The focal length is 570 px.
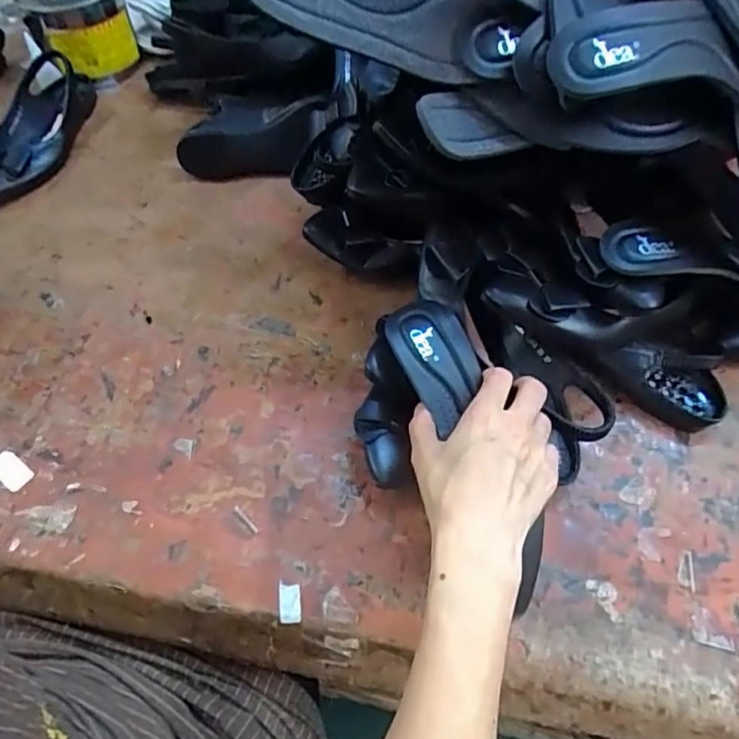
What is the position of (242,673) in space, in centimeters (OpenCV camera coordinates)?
(-10.2, 24.2, 46.6)

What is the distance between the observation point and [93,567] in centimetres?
44.3

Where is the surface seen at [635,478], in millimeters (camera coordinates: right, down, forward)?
(216, 88, 474)

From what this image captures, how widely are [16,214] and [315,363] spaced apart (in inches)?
17.24

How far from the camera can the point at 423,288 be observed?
0.485 metres

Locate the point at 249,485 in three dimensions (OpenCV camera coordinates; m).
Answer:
(-0.099, 0.096, 0.477)

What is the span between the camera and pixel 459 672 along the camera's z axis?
0.297 m

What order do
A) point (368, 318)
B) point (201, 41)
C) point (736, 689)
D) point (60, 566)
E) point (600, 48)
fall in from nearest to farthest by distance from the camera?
point (600, 48)
point (736, 689)
point (60, 566)
point (368, 318)
point (201, 41)

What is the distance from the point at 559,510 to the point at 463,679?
20.0 cm

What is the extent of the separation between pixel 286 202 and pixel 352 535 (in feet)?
1.321

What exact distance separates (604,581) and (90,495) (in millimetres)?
409

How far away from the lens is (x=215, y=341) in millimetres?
561

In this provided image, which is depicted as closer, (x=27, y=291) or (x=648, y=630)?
(x=648, y=630)

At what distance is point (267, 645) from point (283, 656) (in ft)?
0.048

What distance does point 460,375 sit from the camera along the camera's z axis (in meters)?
0.435

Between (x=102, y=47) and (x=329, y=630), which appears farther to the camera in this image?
(x=102, y=47)

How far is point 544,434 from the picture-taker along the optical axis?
403 mm

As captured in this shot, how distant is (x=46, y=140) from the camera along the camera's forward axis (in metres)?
0.722

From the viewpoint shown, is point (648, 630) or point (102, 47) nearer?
point (648, 630)

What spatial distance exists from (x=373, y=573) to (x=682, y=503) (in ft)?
0.823

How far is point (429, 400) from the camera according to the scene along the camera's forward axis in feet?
1.409

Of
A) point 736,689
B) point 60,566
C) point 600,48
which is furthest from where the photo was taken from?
point 60,566

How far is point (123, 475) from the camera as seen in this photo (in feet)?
1.585
